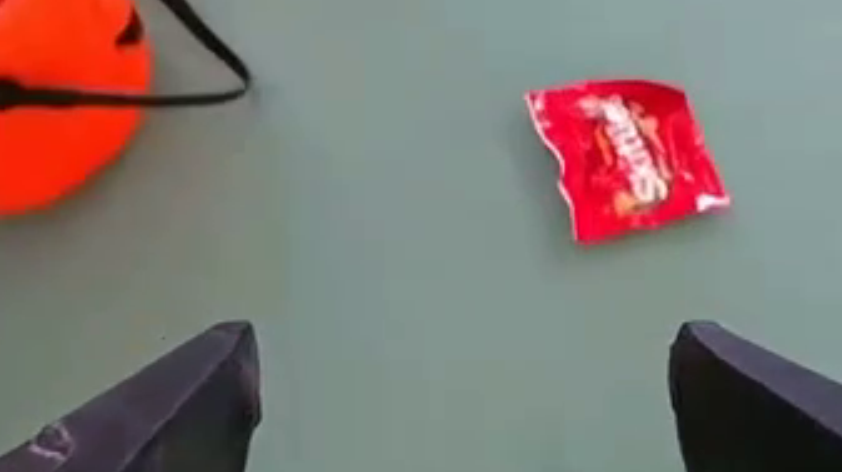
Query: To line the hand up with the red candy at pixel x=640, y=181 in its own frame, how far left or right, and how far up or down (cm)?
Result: right: 9.9 cm, down: 5.4 cm
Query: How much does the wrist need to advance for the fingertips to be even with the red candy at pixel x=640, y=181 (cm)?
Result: 26.2 cm
